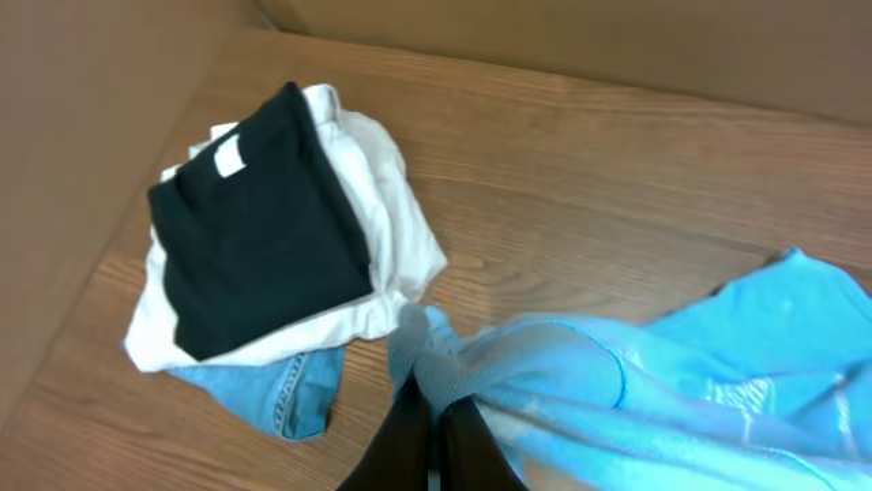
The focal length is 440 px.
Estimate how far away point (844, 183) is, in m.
0.444
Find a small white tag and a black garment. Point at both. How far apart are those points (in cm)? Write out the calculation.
Small white tag: at (228, 158), depth: about 40.7 cm
Black garment: at (262, 237), depth: about 39.9 cm
Offset in the image plane: about 8.1 cm
Depth offset = 40.7 - 39.9 = 0.8 cm
Straight-line distance = sqrt(offset in the image plane^2 + depth offset^2) = sqrt(8.1^2 + 0.8^2) = 8.1 cm
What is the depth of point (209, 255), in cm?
40.3
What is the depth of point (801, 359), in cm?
38.6
